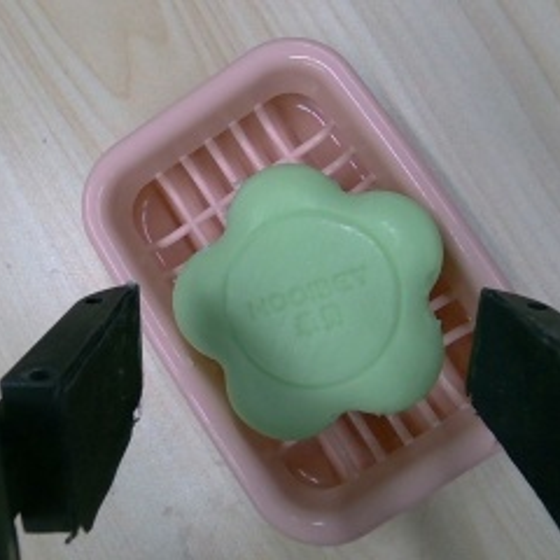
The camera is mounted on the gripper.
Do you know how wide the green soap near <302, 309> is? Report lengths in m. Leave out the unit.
0.057
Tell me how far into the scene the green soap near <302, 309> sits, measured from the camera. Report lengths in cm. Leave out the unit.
11.2
